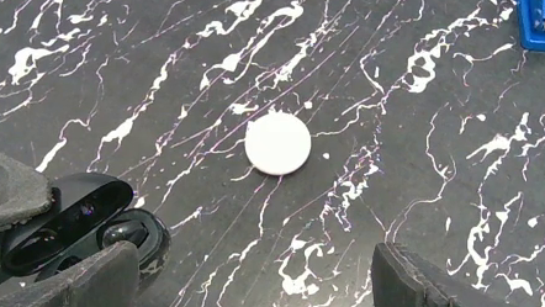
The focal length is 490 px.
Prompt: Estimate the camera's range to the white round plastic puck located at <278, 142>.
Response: 36.2 centimetres

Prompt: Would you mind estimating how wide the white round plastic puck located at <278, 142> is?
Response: 4.9 centimetres

